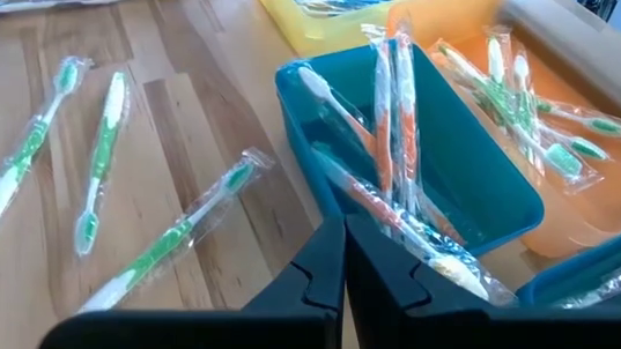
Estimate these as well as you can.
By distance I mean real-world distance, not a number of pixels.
### Next, the distance between the point at (26, 10) and the point at (554, 103). A rough figure will do.
57 cm

### The small teal bin at pixel (473, 176) — depth? A rough figure will do.
28 cm

### Looking at this photo, what's the depth of the point at (571, 121)? A rough figure will do.
35 cm

### What depth would a depth sensor at the camera report for the point at (125, 130)? A rough figure will do.
33 cm

### Work out how far the point at (145, 149) is from the camera's viewpoint. A rough figure will do.
32 cm

### Estimate how far from the lens the point at (554, 103) is. A rough figure will do.
36 cm

### What's the depth of the point at (525, 38) in this frame? A rough figure will do.
41 cm

### So how far is the point at (571, 121) from the small teal bin at pixel (473, 176)? A rough figure will do.
15 cm

